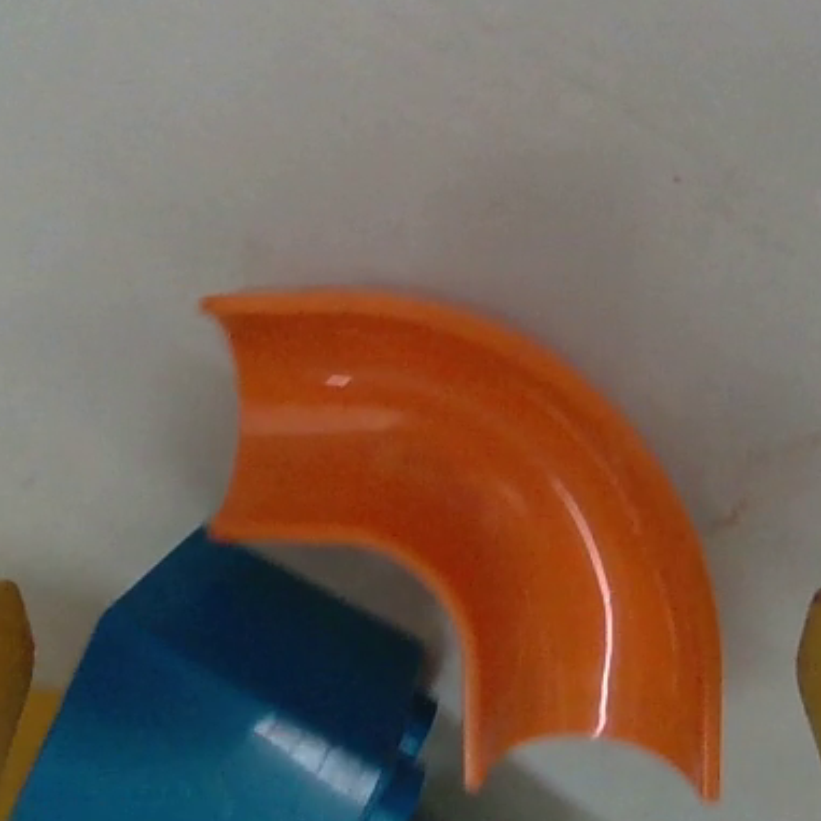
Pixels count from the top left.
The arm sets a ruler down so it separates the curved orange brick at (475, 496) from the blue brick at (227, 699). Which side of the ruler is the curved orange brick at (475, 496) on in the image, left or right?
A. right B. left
A
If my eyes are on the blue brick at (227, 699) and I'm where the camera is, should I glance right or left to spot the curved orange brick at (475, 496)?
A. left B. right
B
